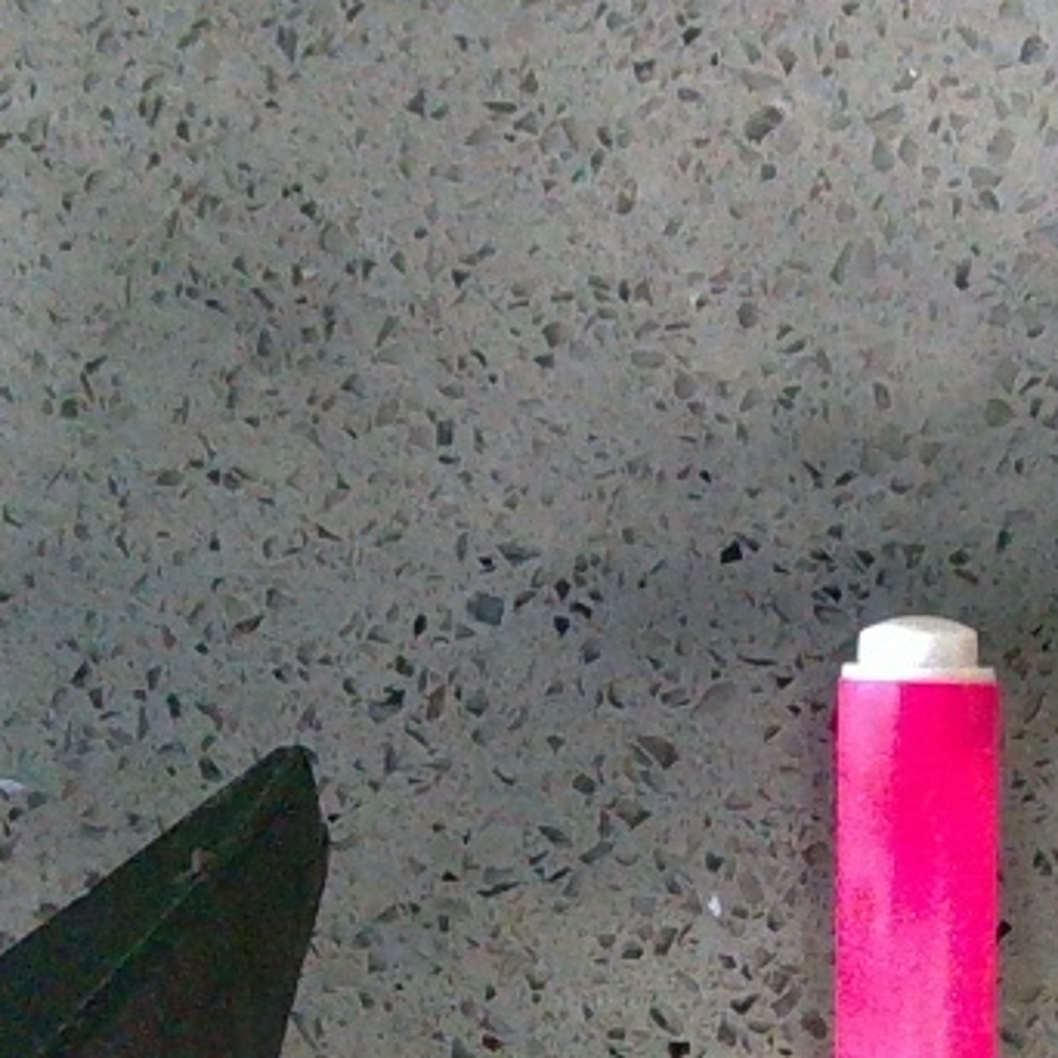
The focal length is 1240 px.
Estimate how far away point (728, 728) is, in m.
0.124
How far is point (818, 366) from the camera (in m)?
0.127
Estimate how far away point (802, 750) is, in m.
0.123
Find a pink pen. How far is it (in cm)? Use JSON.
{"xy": [914, 963], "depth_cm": 11.0}
